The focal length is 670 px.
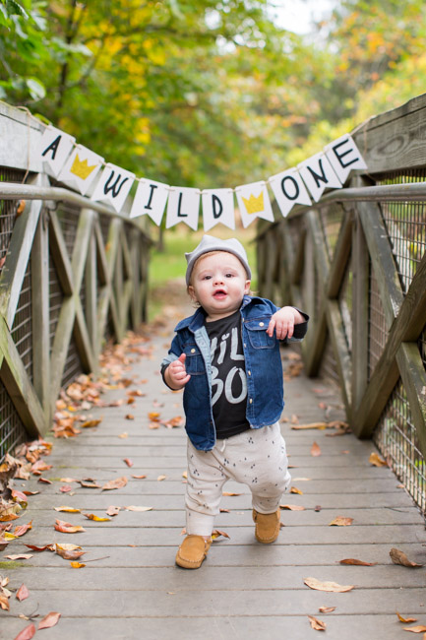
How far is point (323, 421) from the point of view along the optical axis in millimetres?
4539

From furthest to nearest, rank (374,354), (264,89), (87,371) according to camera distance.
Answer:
(264,89) > (87,371) > (374,354)

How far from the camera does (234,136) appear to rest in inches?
476

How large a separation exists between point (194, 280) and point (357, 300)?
177cm

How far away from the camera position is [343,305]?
4914 mm

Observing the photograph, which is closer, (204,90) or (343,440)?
(343,440)

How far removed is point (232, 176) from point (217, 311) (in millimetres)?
10886

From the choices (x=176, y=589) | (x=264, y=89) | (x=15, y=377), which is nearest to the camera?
(x=176, y=589)

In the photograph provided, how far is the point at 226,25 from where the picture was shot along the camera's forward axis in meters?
7.56

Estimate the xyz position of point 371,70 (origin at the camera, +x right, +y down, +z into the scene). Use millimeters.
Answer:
(5185, -8164, 21922)

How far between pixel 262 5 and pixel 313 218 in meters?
2.93

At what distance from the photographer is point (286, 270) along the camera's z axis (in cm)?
761

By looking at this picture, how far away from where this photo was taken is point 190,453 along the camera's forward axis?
106 inches

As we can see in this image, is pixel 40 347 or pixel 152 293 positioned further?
pixel 152 293

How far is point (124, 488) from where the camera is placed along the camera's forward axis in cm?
338

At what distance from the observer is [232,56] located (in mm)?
11328

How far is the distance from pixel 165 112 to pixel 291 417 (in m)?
9.30

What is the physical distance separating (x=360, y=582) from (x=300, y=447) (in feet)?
5.24

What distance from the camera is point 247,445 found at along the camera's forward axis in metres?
2.60

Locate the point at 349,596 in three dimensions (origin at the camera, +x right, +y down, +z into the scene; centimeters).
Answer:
(48, 97, 236)

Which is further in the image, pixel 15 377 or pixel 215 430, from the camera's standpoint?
pixel 15 377

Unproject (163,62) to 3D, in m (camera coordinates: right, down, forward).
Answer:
(-0.62, -3.27, 8.51)

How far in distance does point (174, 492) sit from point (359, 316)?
5.23ft
